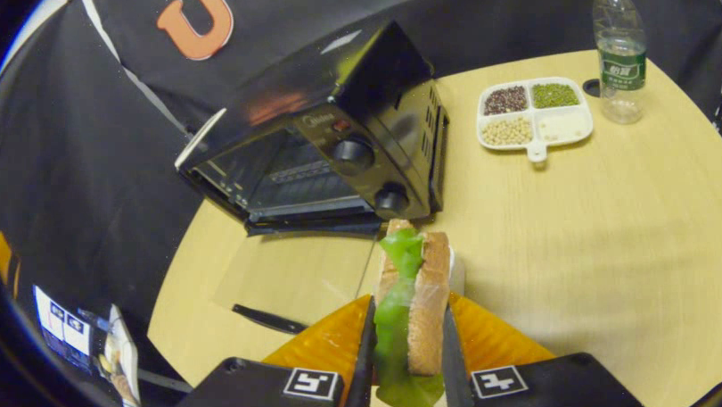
**Depth check: is pixel (437, 390) in front of pixel (506, 120) from the camera's point of view? Write 1 for yes and 0 for no.**
1

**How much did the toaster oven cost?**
The photo doesn't show what the toaster oven cost, so I can't tell.

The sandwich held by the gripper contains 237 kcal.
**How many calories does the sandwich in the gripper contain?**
The sandwich contains 237 kcal.

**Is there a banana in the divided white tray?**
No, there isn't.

**Tell me how far into the scene pixel (383, 370) sits, measured from the camera.**
102 mm

**What's the z-distance of the plastic bottle at pixel (619, 57) from the camera?**
172 mm

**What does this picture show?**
A gripper holds a sandwich with green lettuce over a light wooden table, with a black toaster oven, a divided white tray and a plastic bottle nearby.

**For this photo, is the oven at pixel (322, 124) or pixel (220, 67) closer to the camera?**
the oven at pixel (322, 124)

